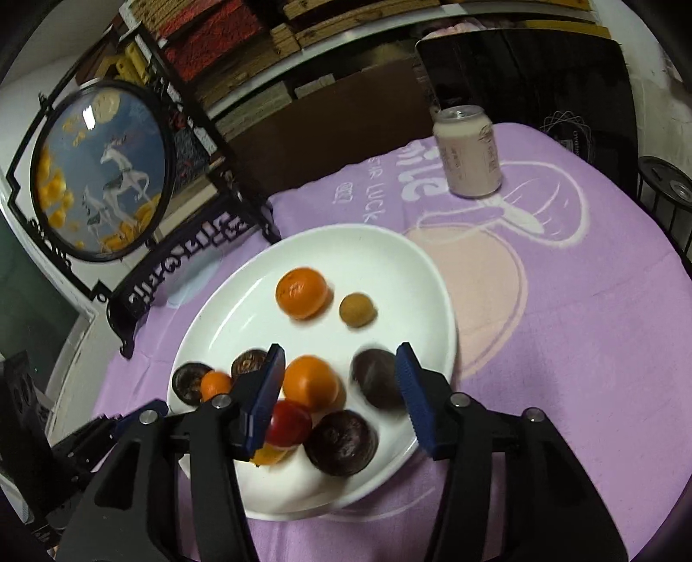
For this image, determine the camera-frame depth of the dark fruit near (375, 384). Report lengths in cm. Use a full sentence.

The distance from the camera to the dark fruit near (375, 384) is 13.3cm.

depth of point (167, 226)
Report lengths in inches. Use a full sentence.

The range from the camera to point (167, 226) is 14.6in.

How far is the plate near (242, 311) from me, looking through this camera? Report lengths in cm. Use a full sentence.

Along the camera's viewing axis, the plate near (242, 311) is 26.9cm out.

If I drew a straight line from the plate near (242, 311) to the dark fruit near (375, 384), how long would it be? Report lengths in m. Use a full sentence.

The segment joining the plate near (242, 311) and the dark fruit near (375, 384) has a length of 0.186m.

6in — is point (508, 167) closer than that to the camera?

No.

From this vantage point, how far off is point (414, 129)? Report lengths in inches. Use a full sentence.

The distance between the lens and point (414, 129) is 32.3in.

